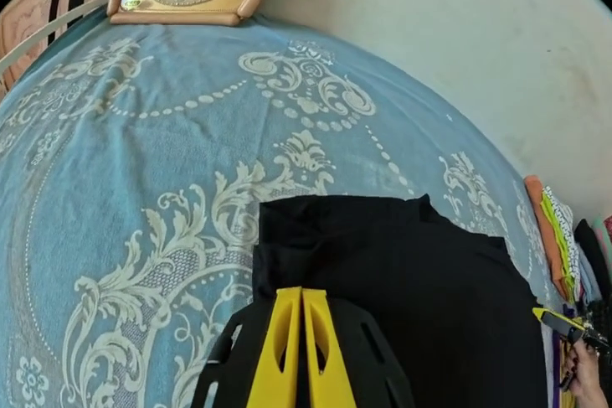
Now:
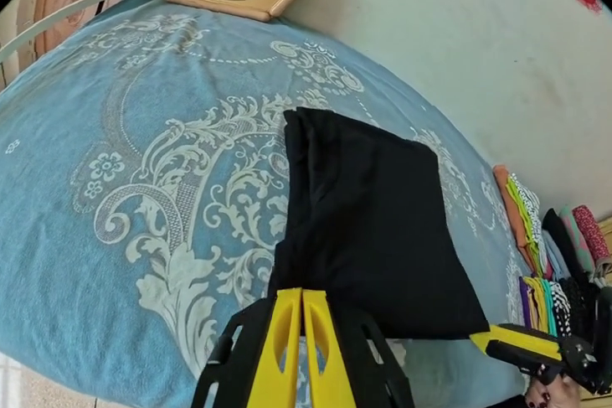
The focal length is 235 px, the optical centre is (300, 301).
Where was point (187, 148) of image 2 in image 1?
[107, 340]
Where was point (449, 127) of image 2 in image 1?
[478, 139]
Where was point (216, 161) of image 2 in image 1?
[149, 358]
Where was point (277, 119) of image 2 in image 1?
[239, 226]
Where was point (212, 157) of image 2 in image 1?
[143, 353]
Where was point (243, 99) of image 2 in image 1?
[183, 194]
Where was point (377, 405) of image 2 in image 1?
on the gripper
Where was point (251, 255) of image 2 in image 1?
out of view
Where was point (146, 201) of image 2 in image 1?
out of view
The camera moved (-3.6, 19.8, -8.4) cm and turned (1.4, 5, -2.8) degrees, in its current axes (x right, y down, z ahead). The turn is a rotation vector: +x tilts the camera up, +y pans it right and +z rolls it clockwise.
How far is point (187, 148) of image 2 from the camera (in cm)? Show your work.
Match in image 1: (107, 340)
Lens distortion: too large to triangulate
Depth ≈ 21.4 cm
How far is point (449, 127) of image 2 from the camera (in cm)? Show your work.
Match in image 1: (478, 139)
Lens distortion: too large to triangulate
Depth ≈ 64.9 cm
